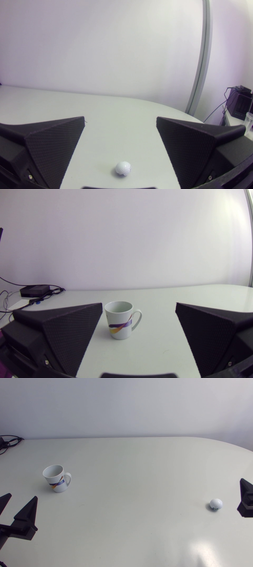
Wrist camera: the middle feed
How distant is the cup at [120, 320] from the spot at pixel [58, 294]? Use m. 0.60 meters.
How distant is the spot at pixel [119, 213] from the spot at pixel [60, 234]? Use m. 0.44 meters.
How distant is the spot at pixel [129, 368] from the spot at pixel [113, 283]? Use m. 0.62 meters.
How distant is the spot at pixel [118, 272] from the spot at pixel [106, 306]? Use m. 0.47 meters.
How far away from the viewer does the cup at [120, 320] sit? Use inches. 12 inches.
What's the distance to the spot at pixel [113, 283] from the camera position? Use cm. 81 centimeters.
